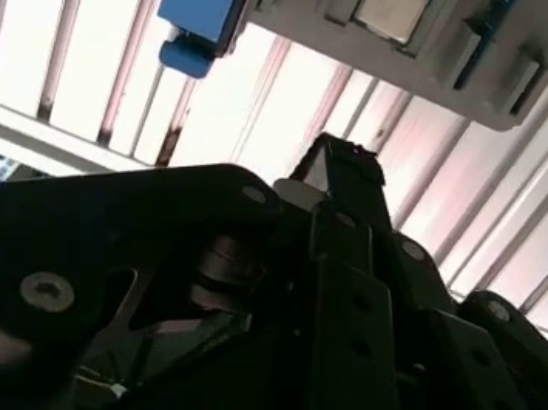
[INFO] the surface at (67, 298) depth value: 7.5 cm
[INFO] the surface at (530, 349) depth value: 10.8 cm
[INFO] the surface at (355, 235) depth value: 12.0 cm
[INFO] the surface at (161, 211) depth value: 9.8 cm
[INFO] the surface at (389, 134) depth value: 38.3 cm
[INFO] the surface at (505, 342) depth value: 11.0 cm
